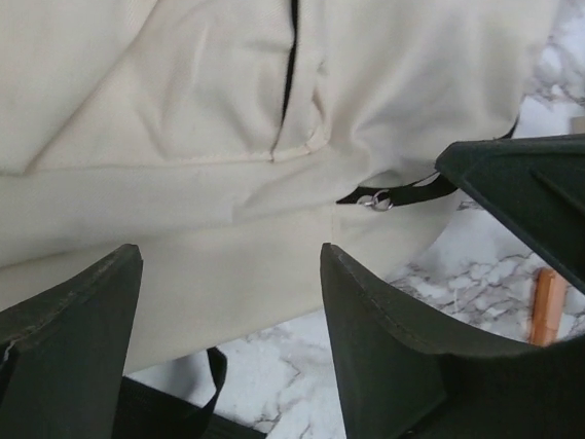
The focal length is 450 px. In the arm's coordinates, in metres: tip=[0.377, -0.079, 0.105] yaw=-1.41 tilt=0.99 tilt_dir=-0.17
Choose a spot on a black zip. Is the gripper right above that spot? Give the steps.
Black zip: pixel (293, 9)
Spot straight below the gripper: (172, 242)
Gap right in the image ~ 0.053 m
Gap up in the image ~ 0.112 m
Image right, in the arm's axes = (cos(yaw), sin(yaw)) = (cos(-1.41), sin(-1.41)) = (0.160, -0.987)
Image up, in the arm's axes = (-sin(yaw), cos(yaw)) = (0.987, 0.160)
Move = gap right * image right + gap up * image up = 0.053 * (0.160, -0.987) + 0.112 * (0.987, 0.160) = (0.119, -0.034) m
New position = tip + move = (0.377, -0.079) + (0.119, -0.034) = (0.496, -0.113) m
Distance to move = sqrt(0.119**2 + (-0.034)**2) = 0.124 m
Lined up (within 0.02 m)? 0.124 >= 0.02, so no
